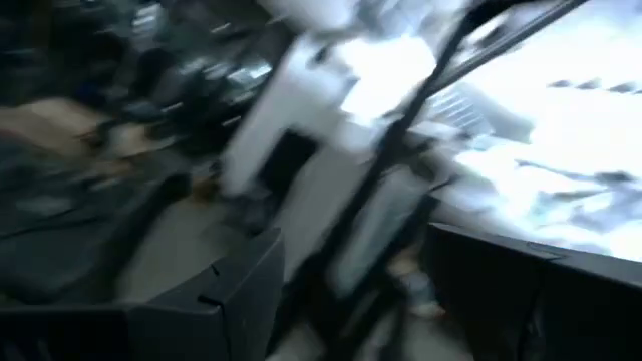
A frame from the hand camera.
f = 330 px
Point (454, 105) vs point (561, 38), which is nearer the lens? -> point (561, 38)
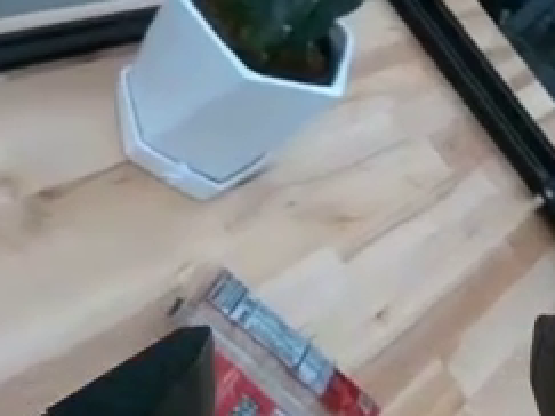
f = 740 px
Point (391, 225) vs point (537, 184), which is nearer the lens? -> point (391, 225)
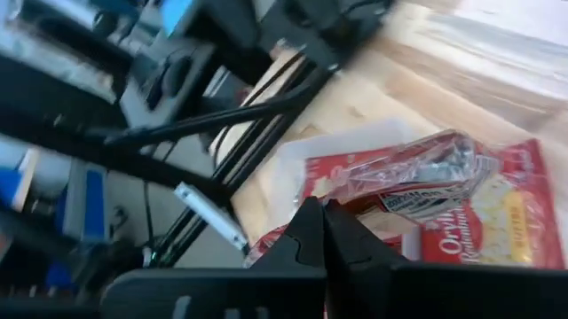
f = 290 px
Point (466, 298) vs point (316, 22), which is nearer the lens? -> point (466, 298)
